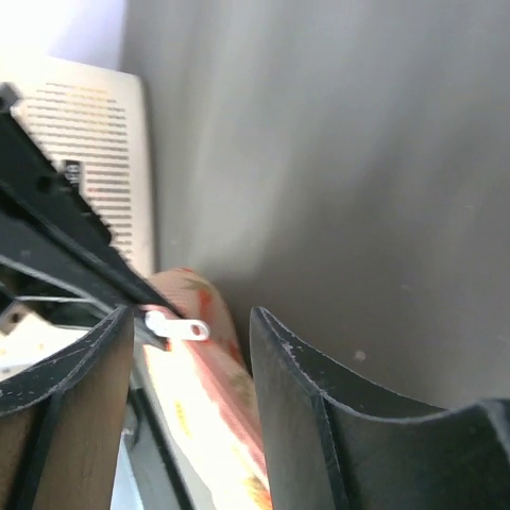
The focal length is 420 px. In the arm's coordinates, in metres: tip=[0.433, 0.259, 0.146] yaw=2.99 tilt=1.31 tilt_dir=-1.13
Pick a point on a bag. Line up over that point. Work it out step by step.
Bag: pixel (207, 409)
Going straight down, the gripper lands at: (418, 307)
Offset right in the image ≈ -0.004 m
Offset up in the image ≈ -0.036 m
Image right, in the arm's axes = (cos(yaw), sin(yaw)) = (cos(2.99), sin(2.99)) = (-0.989, 0.151)
Image up, in the arm's axes = (-sin(yaw), cos(yaw)) = (-0.151, -0.989)
Move = offset right × image right + offset up × image up = -0.004 × (-0.989, 0.151) + (-0.036) × (-0.151, -0.989) = (0.009, 0.035) m
New position = tip + move = (0.433, 0.259) + (0.009, 0.035) = (0.442, 0.294) m
Distance to move = √(0.009² + 0.035²) = 0.036 m
Already lined up (within 0.02 m)? 0.036 ≥ 0.02, so no
